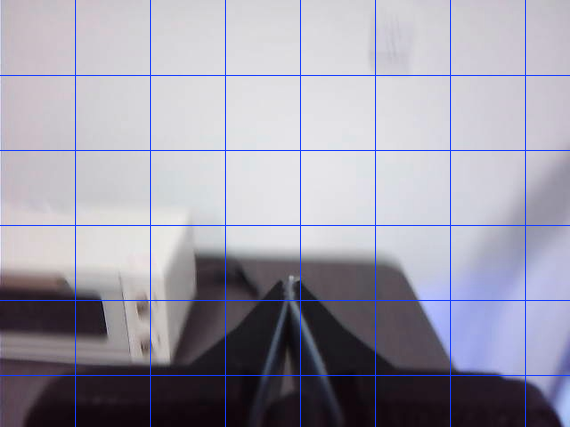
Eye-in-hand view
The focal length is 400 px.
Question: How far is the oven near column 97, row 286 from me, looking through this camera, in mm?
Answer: 607 millimeters

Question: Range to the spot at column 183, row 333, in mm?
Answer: 766 millimeters

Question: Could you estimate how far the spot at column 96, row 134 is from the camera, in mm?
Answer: 886 millimeters

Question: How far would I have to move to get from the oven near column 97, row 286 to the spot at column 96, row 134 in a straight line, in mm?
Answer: 420 millimeters

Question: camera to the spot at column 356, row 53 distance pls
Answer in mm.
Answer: 821 millimeters

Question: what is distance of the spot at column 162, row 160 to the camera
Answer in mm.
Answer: 919 millimeters

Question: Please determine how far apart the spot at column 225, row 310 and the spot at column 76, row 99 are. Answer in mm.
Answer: 547 millimeters

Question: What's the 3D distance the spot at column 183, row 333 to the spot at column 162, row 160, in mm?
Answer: 392 millimeters

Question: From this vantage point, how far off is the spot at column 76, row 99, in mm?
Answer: 852 millimeters

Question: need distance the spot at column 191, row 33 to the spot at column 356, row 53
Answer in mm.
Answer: 335 millimeters

